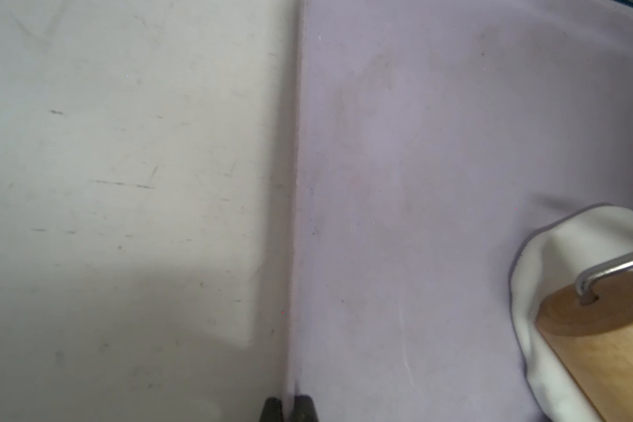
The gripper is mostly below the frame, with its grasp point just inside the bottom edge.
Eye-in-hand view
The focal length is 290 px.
<question>Is the gap between the fingertips and the wooden rolling pin at pixel (628, 358) smaller than 0.05 m?</question>
<answer>no</answer>
<question>how much distance between gripper fingers and the lilac tray at pixel (412, 169)
[metres] Tell me briefly.</question>
<answer>Distance is 0.10 m.</answer>
